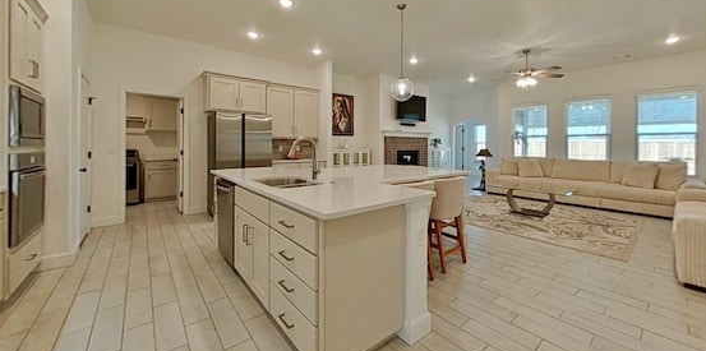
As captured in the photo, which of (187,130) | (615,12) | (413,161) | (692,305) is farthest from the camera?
(413,161)

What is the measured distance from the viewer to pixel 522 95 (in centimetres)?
755

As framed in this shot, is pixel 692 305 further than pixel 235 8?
No

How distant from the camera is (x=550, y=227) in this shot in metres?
4.20

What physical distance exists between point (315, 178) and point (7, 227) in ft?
7.00

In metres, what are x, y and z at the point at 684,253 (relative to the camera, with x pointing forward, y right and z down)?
(2.36, 2.66, 0.62)

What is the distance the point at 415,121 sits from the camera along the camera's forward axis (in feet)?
26.3

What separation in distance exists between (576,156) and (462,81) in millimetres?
3173

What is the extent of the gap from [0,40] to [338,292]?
2.92 metres

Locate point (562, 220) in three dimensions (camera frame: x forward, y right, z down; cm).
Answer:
(461, 323, 69)

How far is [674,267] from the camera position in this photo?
2769 mm

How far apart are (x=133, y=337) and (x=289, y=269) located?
106 cm

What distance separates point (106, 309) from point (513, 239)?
3.98m

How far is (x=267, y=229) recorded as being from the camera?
2.01m

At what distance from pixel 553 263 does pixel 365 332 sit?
91.5 inches

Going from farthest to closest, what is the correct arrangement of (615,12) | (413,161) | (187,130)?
(413,161) → (187,130) → (615,12)

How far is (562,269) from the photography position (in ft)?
9.17

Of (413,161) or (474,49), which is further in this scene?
(413,161)

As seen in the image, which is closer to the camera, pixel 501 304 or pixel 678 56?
pixel 501 304

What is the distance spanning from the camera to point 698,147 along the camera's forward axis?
5232 millimetres

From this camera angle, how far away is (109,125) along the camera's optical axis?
462 cm

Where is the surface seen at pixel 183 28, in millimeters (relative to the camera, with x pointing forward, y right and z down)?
(4589, -2439, -2122)

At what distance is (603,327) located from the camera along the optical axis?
1.89 m
